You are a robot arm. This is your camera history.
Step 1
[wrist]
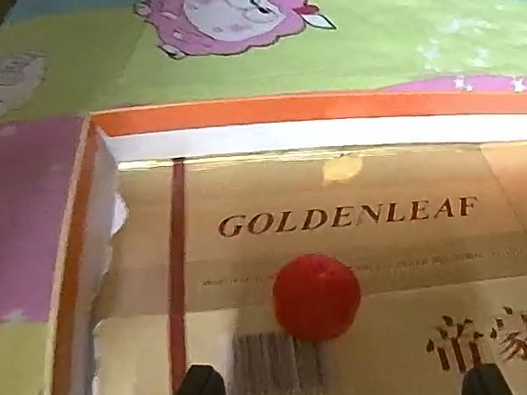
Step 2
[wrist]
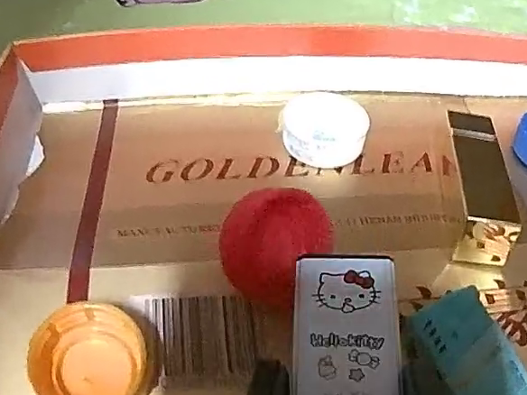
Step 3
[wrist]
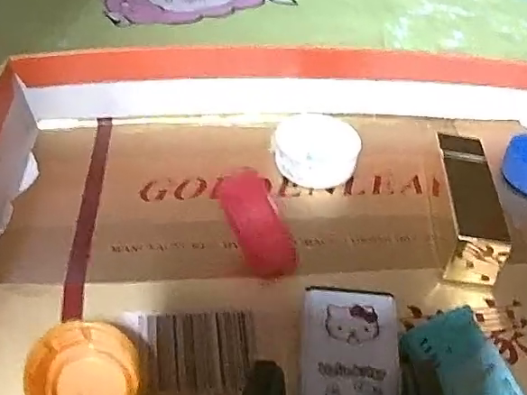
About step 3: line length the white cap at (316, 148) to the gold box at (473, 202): 59 mm.
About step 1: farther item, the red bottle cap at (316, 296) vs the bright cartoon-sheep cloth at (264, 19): The bright cartoon-sheep cloth.
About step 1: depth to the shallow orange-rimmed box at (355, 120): 251 mm.
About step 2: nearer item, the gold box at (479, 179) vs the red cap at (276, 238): The red cap.
